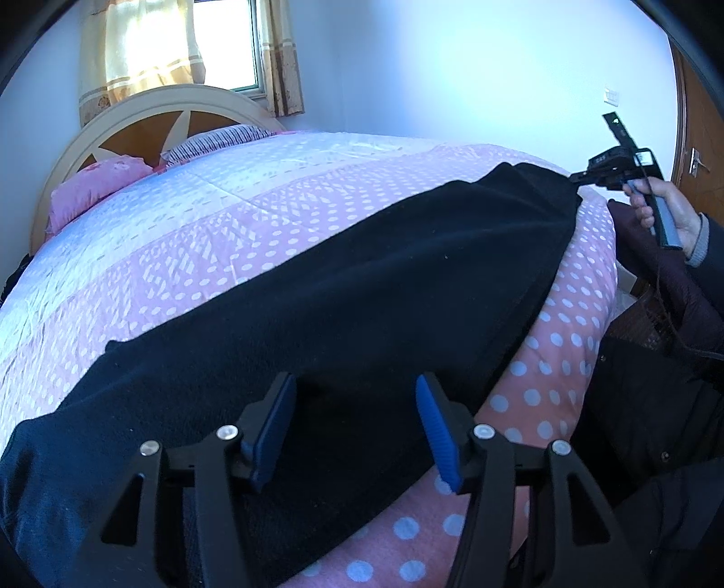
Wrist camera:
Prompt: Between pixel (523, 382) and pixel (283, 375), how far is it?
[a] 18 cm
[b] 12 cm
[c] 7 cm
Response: b

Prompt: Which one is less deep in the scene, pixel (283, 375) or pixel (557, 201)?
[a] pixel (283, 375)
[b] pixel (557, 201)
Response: a

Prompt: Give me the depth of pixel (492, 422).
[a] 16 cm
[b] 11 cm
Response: b

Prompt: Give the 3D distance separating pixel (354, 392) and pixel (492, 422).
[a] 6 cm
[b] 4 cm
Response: a

